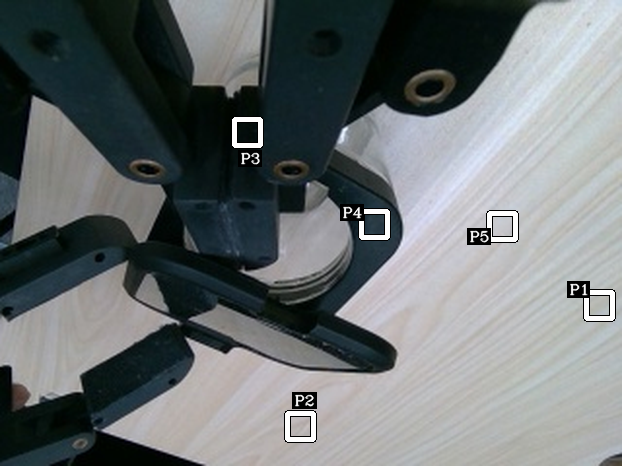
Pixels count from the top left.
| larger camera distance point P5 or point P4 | Point P5 |
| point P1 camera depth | 27 cm |
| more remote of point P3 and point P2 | Point P2 |
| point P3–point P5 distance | 19 cm |
